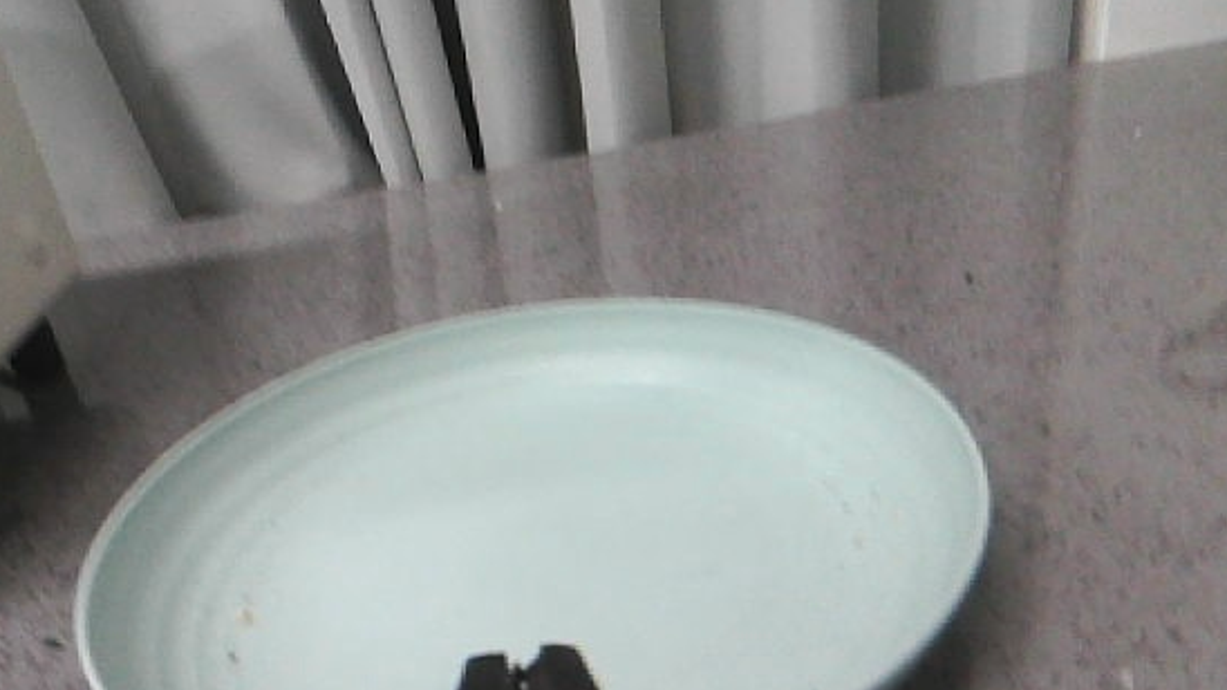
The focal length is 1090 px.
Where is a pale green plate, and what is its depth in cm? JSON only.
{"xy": [717, 498], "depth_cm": 28.0}
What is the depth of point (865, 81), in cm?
59.6
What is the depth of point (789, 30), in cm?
58.3
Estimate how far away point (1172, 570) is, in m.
0.238
